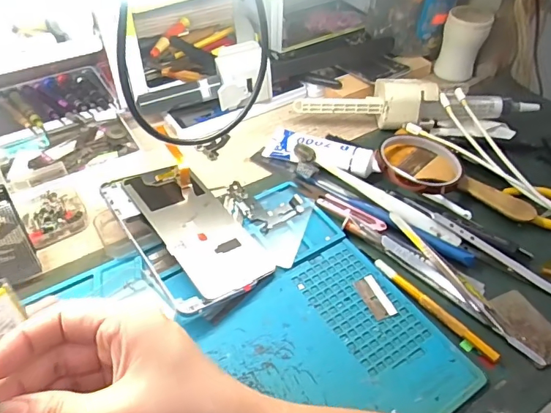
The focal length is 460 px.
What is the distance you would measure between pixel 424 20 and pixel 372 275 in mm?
380

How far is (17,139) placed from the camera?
516 mm

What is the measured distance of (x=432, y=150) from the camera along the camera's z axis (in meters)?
0.508

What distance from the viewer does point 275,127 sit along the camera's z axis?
21.41 inches

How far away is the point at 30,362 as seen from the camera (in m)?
0.228

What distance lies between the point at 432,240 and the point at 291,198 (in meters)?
0.134

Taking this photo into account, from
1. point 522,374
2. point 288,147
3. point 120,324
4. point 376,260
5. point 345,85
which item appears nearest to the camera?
point 120,324

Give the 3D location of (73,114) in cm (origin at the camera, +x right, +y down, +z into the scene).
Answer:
(-23.4, -10.7, 52.8)

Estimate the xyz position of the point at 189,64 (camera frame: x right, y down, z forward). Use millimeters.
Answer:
(-111, -184, 593)

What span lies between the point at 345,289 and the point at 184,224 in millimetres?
152

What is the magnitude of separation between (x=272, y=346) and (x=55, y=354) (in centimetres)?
16.7

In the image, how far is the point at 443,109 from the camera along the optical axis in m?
0.524

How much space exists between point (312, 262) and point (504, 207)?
19.7cm

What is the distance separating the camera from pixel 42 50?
0.486 m

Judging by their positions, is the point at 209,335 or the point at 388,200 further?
the point at 388,200

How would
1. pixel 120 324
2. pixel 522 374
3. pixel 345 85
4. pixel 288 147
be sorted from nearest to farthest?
pixel 120 324, pixel 522 374, pixel 288 147, pixel 345 85

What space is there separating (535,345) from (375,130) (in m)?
0.286

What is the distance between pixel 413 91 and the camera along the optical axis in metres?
0.521

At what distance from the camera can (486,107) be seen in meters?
0.535

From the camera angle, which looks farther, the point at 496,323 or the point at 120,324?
the point at 496,323

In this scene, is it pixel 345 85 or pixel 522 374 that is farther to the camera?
pixel 345 85

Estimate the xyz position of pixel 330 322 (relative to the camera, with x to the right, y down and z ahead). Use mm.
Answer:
(44, 93, 372)

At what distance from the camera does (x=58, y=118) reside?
0.523 metres
